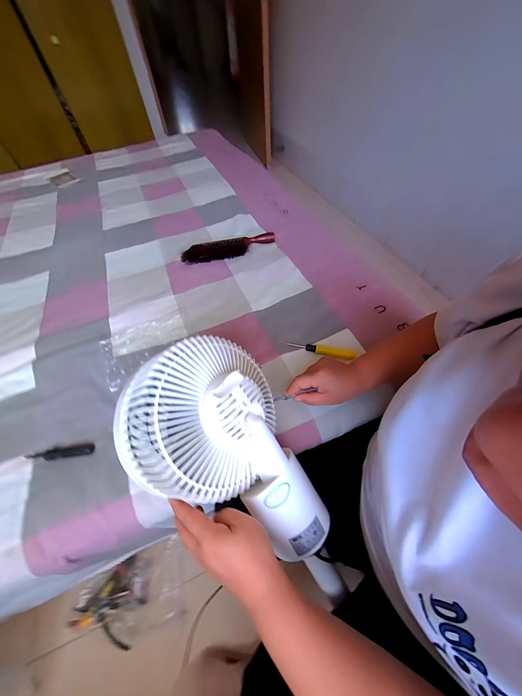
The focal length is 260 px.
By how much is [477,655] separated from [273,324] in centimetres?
51.0

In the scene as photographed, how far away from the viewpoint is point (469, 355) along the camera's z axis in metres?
0.220

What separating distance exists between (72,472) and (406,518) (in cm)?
49.8

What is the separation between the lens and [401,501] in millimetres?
242

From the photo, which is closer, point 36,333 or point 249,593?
point 249,593

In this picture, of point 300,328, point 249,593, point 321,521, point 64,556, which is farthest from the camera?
point 300,328

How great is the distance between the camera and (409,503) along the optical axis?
0.236m

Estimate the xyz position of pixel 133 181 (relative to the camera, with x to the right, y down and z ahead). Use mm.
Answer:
(-555, -729, 1124)

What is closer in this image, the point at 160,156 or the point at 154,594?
the point at 154,594

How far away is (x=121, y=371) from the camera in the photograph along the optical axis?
21.23 inches

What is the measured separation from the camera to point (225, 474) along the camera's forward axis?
320 millimetres

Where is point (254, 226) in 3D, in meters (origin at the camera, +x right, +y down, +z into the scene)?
(-0.023, -0.424, 0.895)

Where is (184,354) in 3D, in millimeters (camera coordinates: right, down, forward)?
(-99, 8, 330)

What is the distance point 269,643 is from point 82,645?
688 millimetres

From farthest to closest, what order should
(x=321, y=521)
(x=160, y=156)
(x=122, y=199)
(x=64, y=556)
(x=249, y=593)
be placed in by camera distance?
(x=160, y=156), (x=122, y=199), (x=64, y=556), (x=321, y=521), (x=249, y=593)

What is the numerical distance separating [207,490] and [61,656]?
2.299 feet

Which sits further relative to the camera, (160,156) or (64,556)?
(160,156)

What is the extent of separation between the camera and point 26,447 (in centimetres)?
47.4

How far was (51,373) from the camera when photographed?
1.822 ft

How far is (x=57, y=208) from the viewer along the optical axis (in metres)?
1.014

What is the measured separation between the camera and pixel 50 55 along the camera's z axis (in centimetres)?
147.6

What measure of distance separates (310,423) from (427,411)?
245mm

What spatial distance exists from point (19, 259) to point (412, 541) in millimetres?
1178
